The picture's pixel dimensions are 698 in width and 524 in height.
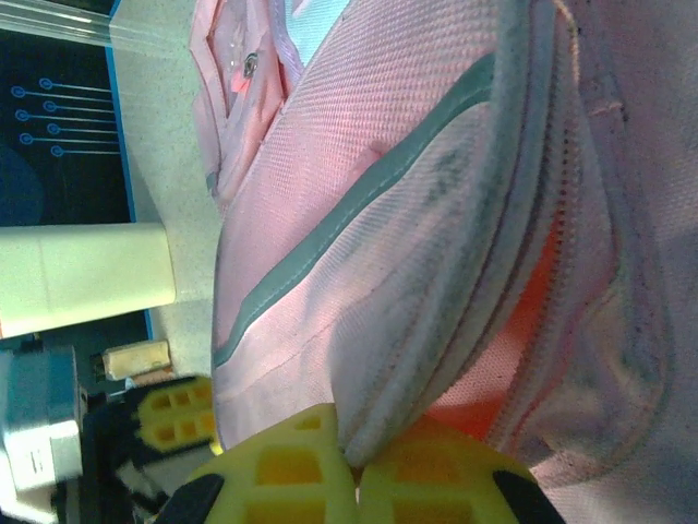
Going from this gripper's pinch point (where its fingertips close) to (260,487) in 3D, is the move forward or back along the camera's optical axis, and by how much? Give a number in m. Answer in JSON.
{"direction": "back", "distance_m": 0.033}

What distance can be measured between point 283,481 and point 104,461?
0.19m

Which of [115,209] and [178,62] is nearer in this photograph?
[178,62]

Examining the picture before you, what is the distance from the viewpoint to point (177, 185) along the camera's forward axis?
549mm

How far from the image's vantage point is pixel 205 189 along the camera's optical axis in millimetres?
480

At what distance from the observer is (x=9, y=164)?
668 millimetres

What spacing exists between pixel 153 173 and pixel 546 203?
2.107ft

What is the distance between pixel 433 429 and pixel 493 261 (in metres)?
0.03

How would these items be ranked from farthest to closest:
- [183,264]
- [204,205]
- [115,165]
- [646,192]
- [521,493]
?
[115,165] > [183,264] > [204,205] > [646,192] > [521,493]

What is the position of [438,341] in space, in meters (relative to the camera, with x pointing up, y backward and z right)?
(-0.013, -0.073, 0.015)

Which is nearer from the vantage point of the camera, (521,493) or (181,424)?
(521,493)

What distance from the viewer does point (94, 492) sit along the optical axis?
0.640 feet

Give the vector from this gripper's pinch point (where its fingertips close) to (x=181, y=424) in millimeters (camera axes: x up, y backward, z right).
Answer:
(-50, -134, -92)

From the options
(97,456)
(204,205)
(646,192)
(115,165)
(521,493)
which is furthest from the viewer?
(115,165)

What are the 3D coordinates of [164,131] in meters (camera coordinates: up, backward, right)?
(0.179, -0.563, -0.247)

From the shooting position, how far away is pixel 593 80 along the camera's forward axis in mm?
113

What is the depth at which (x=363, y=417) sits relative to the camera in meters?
0.08

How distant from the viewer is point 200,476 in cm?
6.3

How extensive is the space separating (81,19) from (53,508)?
797 mm

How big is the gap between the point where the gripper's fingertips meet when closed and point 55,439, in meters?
0.15

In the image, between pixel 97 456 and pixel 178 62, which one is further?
pixel 178 62

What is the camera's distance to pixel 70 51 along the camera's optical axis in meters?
0.71

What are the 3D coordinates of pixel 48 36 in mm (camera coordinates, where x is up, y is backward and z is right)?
(375, -691, -494)

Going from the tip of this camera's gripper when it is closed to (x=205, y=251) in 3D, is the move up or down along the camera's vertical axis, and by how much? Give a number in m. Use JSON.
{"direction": "up", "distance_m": 0.052}

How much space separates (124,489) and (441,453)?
20.5 centimetres

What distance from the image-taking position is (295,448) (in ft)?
0.23
